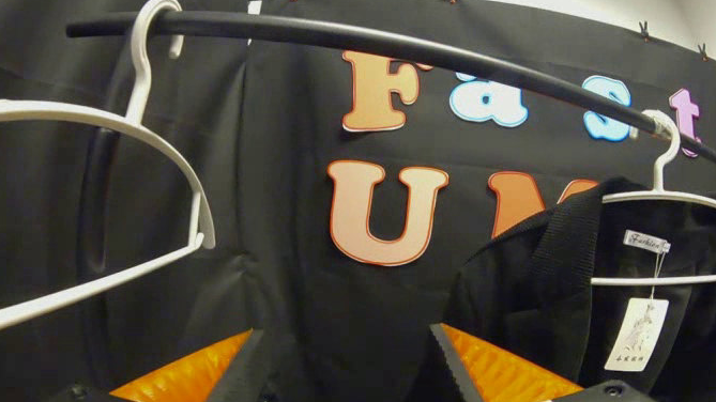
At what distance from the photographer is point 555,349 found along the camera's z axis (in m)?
0.245

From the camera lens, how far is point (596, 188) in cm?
27.3

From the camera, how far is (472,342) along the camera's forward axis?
12.9 cm

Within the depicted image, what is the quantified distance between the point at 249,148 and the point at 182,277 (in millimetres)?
483

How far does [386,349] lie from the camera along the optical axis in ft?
3.106

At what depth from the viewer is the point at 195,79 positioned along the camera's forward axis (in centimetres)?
75.7

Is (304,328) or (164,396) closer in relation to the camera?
(164,396)

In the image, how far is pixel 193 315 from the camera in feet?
2.520

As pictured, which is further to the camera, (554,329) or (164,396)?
(554,329)

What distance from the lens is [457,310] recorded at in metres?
0.333

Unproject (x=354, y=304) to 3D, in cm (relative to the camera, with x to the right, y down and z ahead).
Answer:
(-0.8, 34.6, 96.6)

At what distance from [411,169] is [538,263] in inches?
26.40

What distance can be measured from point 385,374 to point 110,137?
1.062 meters

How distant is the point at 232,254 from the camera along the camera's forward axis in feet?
3.125

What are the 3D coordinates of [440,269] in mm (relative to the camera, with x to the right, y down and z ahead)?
(229, 220, 916)

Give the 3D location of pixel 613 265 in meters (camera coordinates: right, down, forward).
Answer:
(0.257, 0.079, 0.268)

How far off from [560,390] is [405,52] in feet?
0.686

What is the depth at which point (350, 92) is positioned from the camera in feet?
3.223

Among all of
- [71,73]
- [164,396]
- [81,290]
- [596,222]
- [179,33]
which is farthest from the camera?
[71,73]

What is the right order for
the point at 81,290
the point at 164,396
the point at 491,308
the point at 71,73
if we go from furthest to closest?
the point at 71,73 > the point at 491,308 > the point at 81,290 > the point at 164,396

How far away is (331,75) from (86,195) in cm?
96.8

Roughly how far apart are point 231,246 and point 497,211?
0.760 meters

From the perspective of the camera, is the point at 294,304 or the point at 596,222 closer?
the point at 596,222
